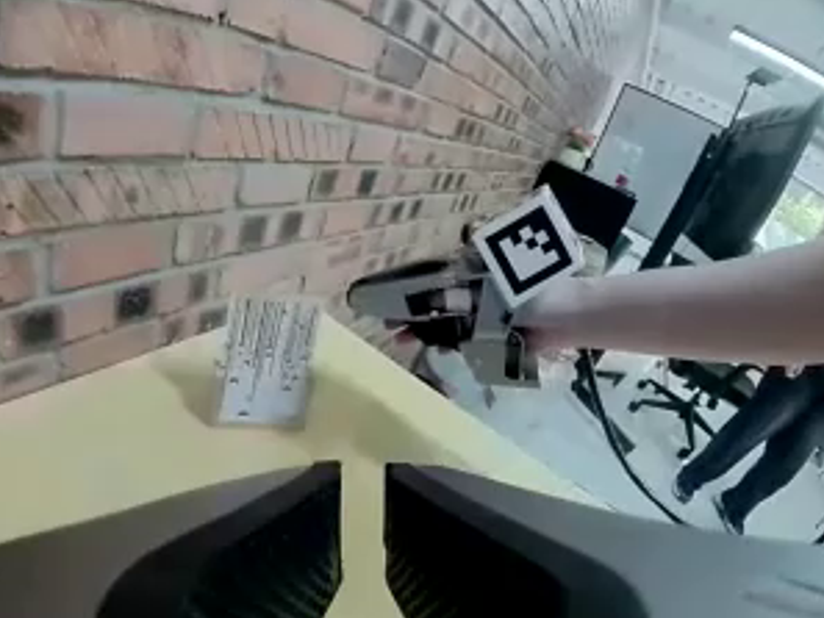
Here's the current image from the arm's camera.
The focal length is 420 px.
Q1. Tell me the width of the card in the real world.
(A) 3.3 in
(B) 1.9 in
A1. A

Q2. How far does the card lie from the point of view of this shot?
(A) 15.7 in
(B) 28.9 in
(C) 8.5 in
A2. A

